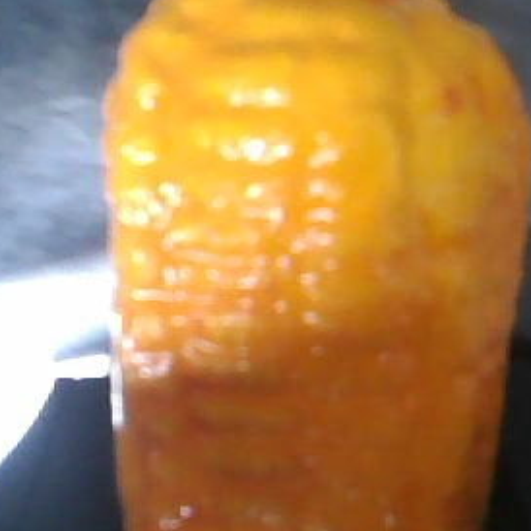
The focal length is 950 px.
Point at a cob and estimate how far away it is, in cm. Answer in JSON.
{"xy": [320, 138], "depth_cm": 8.5}
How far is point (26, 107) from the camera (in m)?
0.13
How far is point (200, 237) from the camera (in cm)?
8.7
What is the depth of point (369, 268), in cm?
8.6
